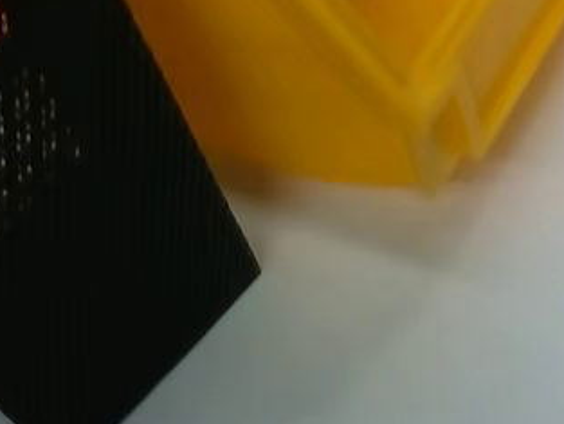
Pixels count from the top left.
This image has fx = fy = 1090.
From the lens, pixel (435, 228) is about 0.28 m away.
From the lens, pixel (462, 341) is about 0.26 m away.
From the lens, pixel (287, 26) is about 0.23 m away.
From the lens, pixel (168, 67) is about 0.27 m away.
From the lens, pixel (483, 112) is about 0.25 m away.
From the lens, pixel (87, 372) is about 0.25 m away.
